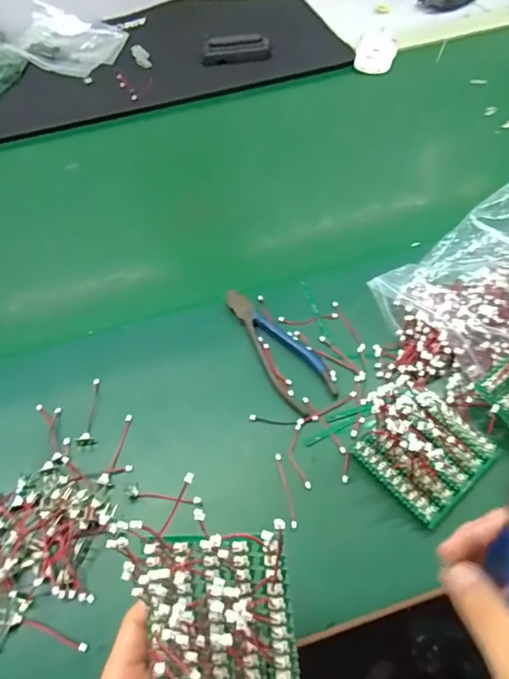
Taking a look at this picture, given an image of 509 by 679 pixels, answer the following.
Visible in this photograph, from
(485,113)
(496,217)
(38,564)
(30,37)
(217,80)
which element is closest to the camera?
(38,564)

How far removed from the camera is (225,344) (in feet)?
1.515

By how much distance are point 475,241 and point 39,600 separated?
49.6 cm

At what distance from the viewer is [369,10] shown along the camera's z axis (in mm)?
873

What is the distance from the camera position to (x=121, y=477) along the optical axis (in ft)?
1.310

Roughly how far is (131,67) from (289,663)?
33.19 inches

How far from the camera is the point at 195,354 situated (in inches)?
18.11

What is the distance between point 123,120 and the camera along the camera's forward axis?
0.719 meters

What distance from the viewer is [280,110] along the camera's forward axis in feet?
2.507

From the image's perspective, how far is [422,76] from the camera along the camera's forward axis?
0.734 meters

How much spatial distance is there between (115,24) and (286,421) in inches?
32.91

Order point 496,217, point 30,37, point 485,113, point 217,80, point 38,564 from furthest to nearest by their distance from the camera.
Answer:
1. point 30,37
2. point 217,80
3. point 485,113
4. point 496,217
5. point 38,564

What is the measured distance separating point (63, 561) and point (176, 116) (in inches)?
24.71

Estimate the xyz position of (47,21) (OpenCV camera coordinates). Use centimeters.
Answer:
(-35.9, -55.0, 85.5)

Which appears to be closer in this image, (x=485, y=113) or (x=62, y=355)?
(x=62, y=355)

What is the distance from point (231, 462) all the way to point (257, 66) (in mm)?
646

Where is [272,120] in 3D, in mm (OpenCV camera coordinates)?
(27, -341, 769)

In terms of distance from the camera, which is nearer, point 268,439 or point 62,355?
point 268,439

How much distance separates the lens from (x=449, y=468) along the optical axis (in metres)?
0.374

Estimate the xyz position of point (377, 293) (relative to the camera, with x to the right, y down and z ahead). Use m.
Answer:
(0.114, -0.043, 0.459)

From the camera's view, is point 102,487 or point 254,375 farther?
point 254,375

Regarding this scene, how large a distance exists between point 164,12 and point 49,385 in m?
0.782

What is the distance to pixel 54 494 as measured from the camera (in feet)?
1.249
